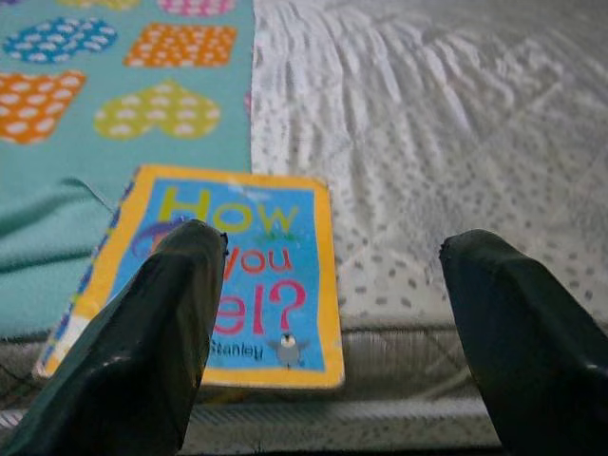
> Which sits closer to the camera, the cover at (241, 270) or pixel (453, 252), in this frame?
pixel (453, 252)
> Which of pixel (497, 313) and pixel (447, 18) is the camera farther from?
pixel (447, 18)
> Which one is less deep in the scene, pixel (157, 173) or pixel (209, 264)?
pixel (209, 264)
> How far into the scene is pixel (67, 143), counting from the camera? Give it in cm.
36.9
